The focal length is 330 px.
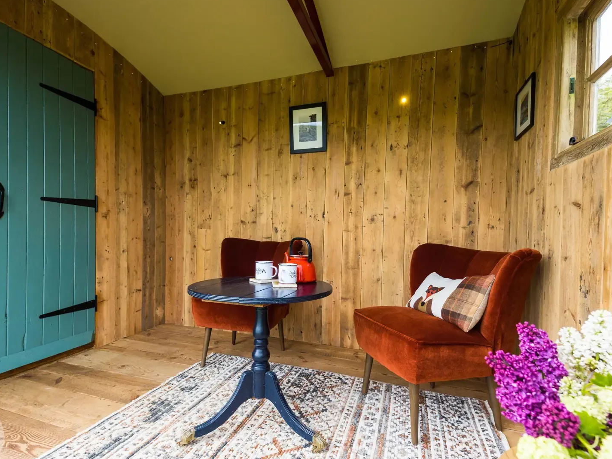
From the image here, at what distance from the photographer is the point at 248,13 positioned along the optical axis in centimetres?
236

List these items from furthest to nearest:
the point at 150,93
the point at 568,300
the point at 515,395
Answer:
1. the point at 150,93
2. the point at 568,300
3. the point at 515,395

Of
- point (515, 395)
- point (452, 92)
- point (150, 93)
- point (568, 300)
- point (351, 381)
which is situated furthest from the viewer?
point (150, 93)

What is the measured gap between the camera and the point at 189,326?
3.26 meters

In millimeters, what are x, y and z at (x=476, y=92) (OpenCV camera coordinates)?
(1262, -1015, 2497)

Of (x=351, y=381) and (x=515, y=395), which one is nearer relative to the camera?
(x=515, y=395)

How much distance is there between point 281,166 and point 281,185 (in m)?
0.17

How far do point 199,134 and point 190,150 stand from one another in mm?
189

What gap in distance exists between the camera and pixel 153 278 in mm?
3237

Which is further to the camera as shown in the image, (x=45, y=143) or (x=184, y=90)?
(x=184, y=90)

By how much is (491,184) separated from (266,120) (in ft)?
6.34

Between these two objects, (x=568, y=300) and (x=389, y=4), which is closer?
(x=568, y=300)

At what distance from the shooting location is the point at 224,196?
316cm

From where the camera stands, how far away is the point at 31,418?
157 centimetres

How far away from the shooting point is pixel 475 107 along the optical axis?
2.50 metres

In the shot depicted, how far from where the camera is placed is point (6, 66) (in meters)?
2.03

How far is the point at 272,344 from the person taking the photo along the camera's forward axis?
2789 millimetres

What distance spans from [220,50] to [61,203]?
1741 mm

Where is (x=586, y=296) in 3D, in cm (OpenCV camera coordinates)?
(106, 25, 128)

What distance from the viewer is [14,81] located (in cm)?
208

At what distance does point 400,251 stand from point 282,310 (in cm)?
104

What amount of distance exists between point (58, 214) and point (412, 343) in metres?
2.55

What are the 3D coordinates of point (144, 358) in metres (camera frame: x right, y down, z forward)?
(-1.21, 0.97, 2.38)
